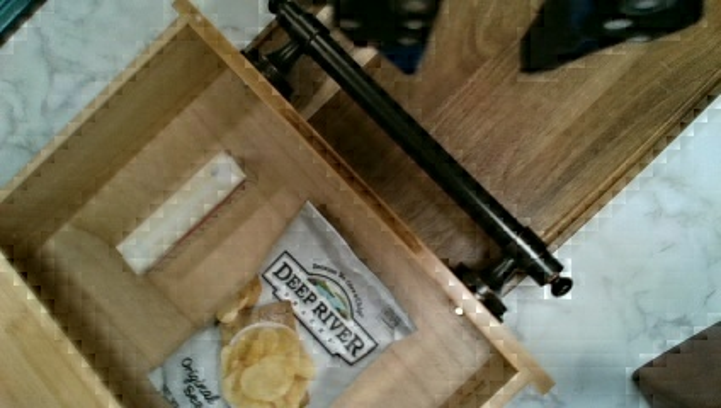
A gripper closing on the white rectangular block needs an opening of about 3.1 centimeters.
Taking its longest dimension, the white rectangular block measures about 11.2 centimeters.
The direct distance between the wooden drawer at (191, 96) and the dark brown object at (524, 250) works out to 29.9 centimeters.
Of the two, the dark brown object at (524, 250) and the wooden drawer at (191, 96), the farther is the wooden drawer.
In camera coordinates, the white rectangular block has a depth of 41.0 centimeters.
